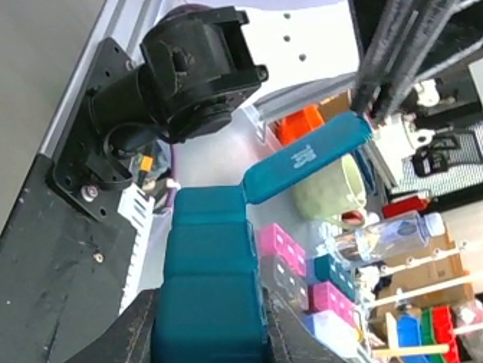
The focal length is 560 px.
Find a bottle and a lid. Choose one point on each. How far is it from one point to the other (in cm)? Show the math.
Bottle: pixel (406, 234), depth ≈ 83.7 cm
Lid: pixel (434, 222), depth ≈ 81.5 cm
Difference in the image plane ≈ 3.8 cm
Depth difference = 83.7 - 81.5 = 2.2 cm
Straight-line distance = sqrt(difference in the image plane^2 + depth difference^2) = sqrt(3.8^2 + 2.2^2) = 4.4 cm
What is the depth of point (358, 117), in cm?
16.1
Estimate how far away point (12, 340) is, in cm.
35.9
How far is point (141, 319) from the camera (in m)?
0.119
